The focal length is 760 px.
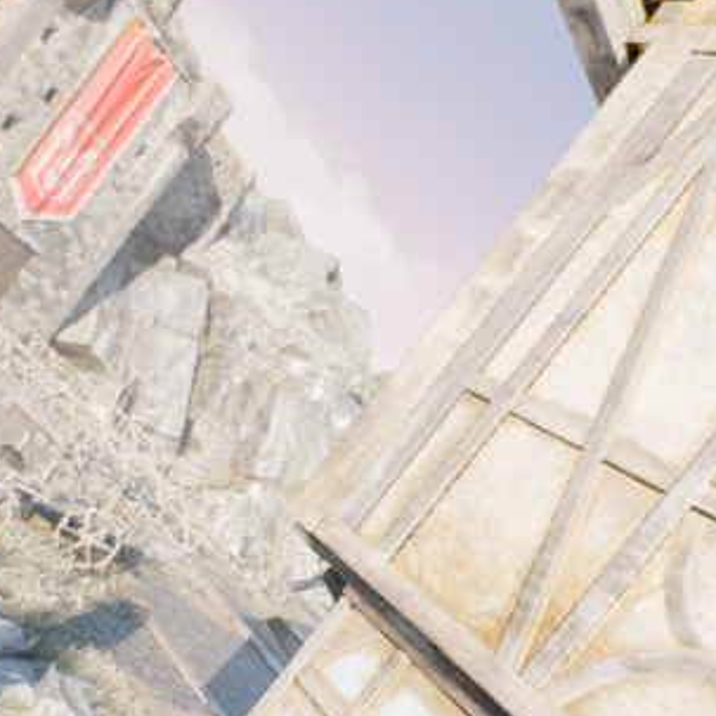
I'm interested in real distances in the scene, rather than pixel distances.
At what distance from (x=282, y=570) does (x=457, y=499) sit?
118 ft

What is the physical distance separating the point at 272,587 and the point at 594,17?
21.3 meters

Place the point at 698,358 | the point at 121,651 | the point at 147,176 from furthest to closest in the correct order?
the point at 147,176
the point at 121,651
the point at 698,358

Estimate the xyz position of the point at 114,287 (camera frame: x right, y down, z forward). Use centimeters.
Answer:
(-1223, -326, 3815)

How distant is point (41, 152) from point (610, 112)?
1226 inches

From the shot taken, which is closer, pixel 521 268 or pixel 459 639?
pixel 459 639

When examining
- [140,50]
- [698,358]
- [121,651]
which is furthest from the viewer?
[140,50]

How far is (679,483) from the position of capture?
2770 millimetres

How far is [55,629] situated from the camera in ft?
30.4

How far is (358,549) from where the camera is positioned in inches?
132

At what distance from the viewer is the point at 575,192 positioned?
3.95 meters

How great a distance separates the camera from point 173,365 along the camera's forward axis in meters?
39.5

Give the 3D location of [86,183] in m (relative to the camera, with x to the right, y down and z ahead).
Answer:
(-11.63, -7.10, 33.18)

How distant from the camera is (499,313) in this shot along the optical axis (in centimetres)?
372

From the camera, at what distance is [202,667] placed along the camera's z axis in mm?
13079

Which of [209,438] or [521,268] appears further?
[209,438]

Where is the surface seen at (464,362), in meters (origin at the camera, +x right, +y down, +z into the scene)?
(0.49, 0.05, 3.66)

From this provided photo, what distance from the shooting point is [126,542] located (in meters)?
13.7

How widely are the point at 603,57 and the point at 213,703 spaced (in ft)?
35.9

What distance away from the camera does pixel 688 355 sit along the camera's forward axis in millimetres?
3100

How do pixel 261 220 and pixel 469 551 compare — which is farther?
pixel 261 220

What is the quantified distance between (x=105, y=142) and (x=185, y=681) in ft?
87.2

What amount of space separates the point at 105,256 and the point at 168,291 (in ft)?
17.0
